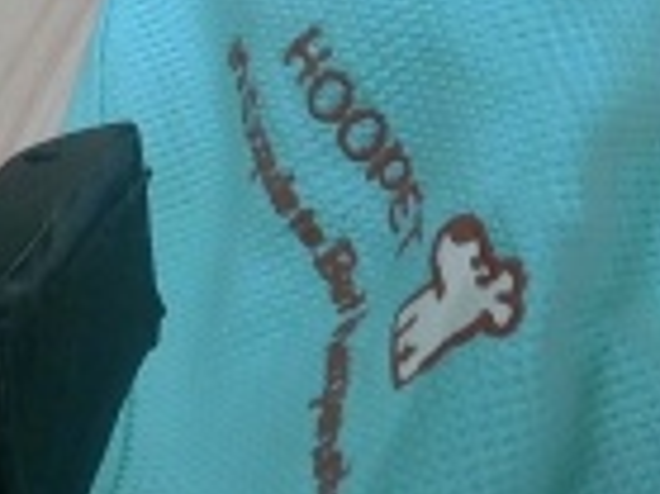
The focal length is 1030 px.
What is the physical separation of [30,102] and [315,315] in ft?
0.287

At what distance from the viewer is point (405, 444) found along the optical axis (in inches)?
5.53

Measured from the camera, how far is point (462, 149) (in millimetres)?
157

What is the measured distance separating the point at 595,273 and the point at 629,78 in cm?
3.1

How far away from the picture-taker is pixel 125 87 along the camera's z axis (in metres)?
0.210

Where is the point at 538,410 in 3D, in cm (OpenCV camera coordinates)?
(2.9, 2.2, 14.0)

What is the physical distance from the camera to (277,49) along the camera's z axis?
0.181m

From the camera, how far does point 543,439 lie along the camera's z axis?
0.462 ft

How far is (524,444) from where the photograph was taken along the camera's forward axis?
139 millimetres

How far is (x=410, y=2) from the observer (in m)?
0.167

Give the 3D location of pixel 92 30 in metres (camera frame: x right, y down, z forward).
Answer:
(-0.050, -0.046, 0.223)

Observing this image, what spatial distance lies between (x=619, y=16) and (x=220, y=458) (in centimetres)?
9.9

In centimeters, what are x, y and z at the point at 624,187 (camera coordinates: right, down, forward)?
(4.8, -1.0, 16.2)

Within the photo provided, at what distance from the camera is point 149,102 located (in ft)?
0.682

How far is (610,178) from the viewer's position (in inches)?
6.16
